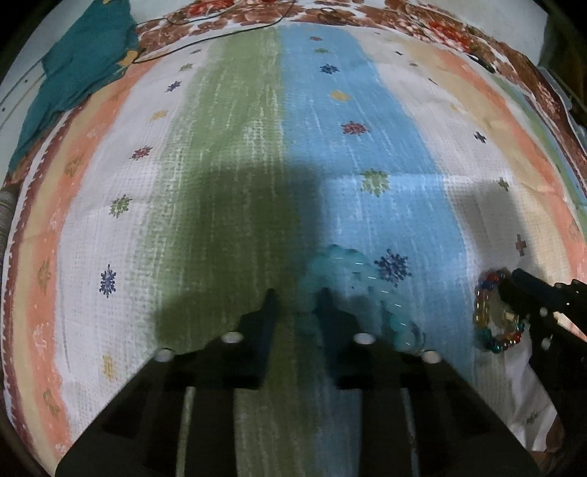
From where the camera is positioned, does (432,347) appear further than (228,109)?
No

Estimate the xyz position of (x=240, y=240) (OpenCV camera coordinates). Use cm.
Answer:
(-3.3, -0.1, 13.0)

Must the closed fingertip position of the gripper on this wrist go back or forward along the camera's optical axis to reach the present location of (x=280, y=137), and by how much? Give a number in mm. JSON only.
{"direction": "forward", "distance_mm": 30}

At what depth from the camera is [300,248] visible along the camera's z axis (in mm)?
129

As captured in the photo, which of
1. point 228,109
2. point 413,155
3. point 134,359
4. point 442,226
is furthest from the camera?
point 228,109

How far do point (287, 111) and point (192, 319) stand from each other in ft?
0.574

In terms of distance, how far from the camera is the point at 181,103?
0.183 metres

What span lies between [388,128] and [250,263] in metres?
0.156

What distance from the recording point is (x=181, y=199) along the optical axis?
13.9 cm

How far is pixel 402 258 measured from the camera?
12.6cm

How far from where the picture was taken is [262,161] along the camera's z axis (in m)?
0.151

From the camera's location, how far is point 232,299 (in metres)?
0.117

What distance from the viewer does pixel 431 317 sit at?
0.370 feet

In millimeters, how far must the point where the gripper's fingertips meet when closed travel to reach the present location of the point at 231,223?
61

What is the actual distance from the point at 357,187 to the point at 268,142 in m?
0.075

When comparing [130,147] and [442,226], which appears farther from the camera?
[130,147]

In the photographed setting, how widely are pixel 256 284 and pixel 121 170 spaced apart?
0.540 ft

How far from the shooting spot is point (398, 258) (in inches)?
4.96

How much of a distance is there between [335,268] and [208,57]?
1.106 feet

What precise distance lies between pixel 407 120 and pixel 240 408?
25.3 centimetres

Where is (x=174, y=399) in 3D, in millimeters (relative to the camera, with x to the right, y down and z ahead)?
(-41, 52, 53)

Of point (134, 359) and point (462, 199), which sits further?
point (462, 199)

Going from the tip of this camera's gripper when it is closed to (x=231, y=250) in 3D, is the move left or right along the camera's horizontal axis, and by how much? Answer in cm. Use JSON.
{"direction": "left", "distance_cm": 3.8}

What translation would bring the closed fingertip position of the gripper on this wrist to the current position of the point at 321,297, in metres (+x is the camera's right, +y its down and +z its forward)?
(0.013, -0.006, -0.016)

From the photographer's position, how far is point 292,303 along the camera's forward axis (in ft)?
0.385

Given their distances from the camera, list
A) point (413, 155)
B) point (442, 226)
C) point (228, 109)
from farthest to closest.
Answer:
point (228, 109)
point (413, 155)
point (442, 226)

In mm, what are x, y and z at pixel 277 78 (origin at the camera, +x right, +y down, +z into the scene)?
(-22, -174, 195)
